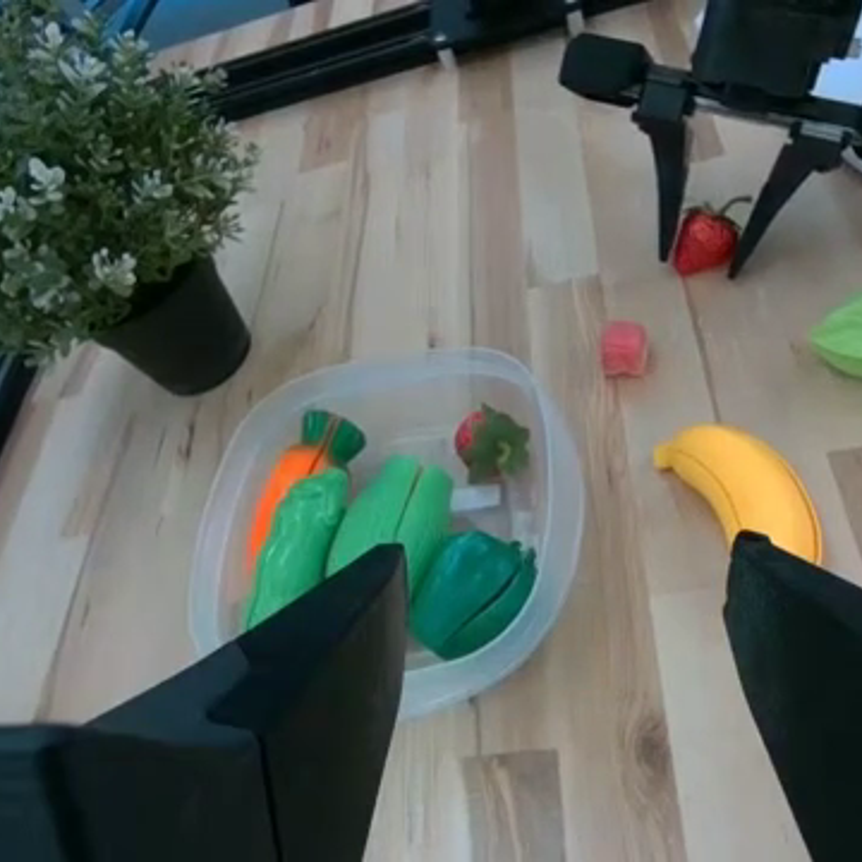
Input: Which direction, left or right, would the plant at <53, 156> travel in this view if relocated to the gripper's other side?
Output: right
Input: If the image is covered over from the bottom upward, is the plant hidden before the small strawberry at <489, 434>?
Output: no
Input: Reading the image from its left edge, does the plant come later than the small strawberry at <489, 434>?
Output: no
